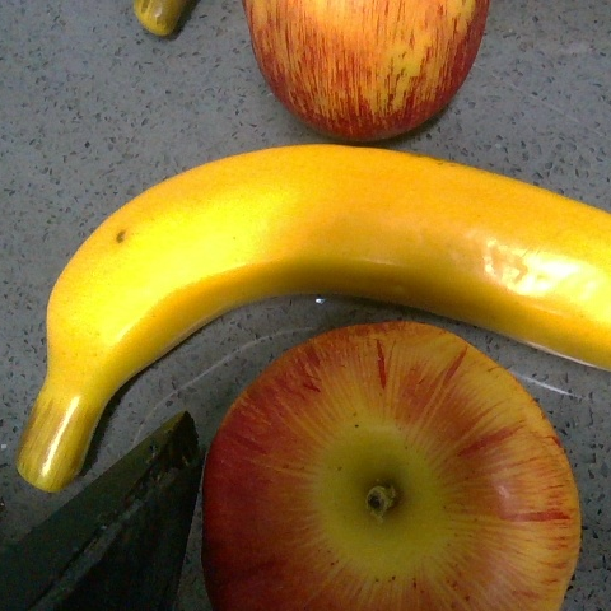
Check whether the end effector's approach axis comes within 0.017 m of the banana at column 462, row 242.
No.
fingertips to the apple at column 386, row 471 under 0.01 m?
No.
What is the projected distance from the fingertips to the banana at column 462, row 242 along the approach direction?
Approximately 37 mm.
